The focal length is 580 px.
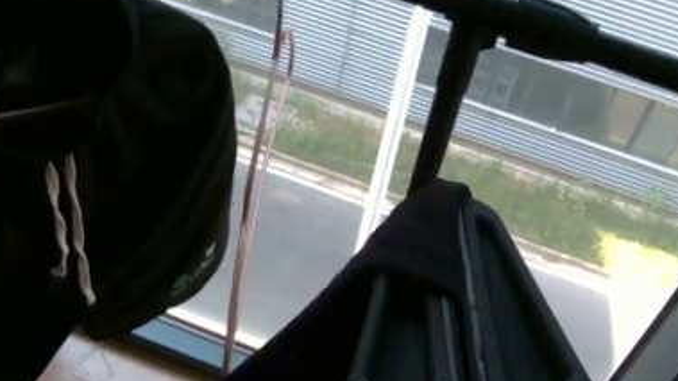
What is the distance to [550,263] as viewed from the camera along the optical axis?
1.115 m

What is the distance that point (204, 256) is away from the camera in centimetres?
84.7

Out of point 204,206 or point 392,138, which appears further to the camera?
point 392,138

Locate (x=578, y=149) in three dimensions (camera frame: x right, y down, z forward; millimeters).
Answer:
(410, -70, 957)

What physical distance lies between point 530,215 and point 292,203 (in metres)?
0.503

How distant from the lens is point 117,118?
0.680 meters

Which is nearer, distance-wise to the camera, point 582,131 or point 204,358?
point 582,131

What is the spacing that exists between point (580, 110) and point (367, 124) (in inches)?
14.79

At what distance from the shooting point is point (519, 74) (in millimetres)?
923

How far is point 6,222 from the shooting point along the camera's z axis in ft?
2.072

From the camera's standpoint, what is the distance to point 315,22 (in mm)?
1004

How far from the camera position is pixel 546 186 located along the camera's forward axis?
1.023 metres

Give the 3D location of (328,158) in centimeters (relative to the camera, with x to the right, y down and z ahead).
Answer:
(-1.6, -6.1, 116.8)

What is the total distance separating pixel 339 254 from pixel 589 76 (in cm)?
66.6

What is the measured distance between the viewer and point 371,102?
105.6 cm

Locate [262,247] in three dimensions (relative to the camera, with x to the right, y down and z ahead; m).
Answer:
(-0.174, 0.137, 1.382)

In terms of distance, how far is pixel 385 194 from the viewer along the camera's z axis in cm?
116.9

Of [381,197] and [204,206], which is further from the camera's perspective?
[381,197]

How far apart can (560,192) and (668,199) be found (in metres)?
0.180

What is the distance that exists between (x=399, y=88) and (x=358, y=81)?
0.075 metres

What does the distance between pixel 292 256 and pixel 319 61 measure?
51.0 cm
